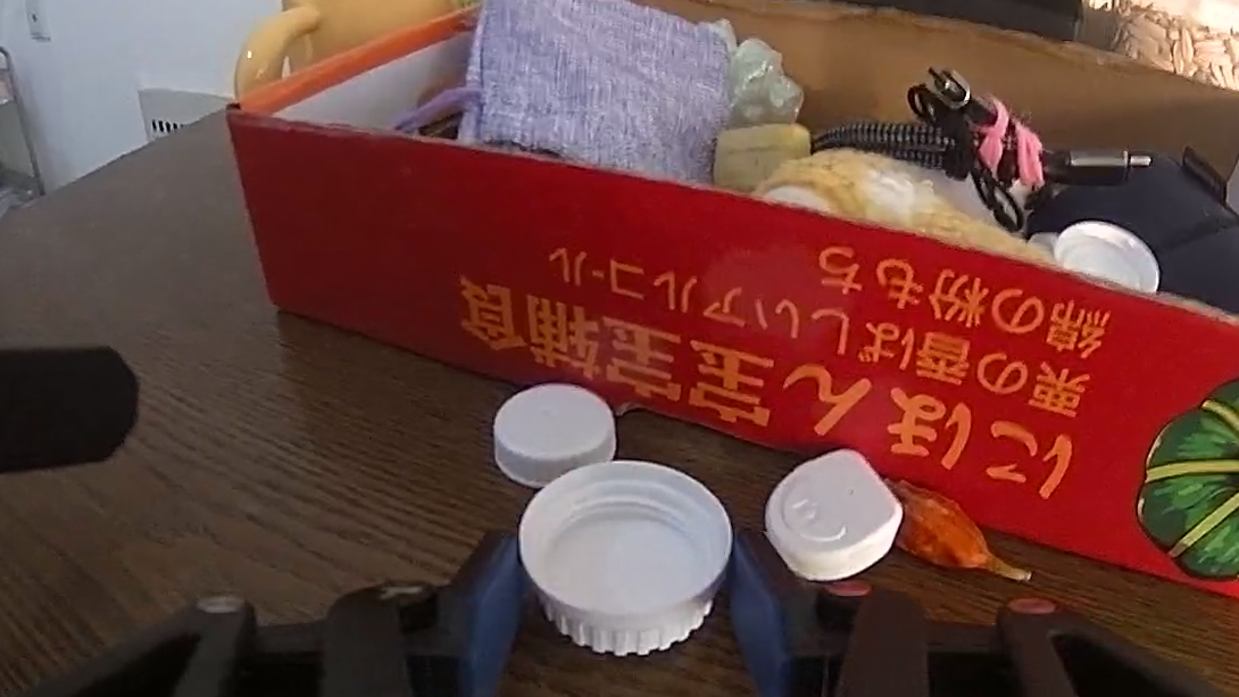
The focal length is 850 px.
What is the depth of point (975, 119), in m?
0.217
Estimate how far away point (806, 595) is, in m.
0.104
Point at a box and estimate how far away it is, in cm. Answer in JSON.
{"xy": [1024, 391], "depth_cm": 15.9}
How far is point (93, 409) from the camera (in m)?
0.115
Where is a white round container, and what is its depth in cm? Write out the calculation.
Location: (626, 545)
Edges: (625, 462), (625, 654)
Apparent size = 654 - 462 = 192 px
Physical size ≈ 3.6 cm
Distance from the camera = focal length × physical size / apparent size = 850 × 3.6 / 192 = 15.9 cm
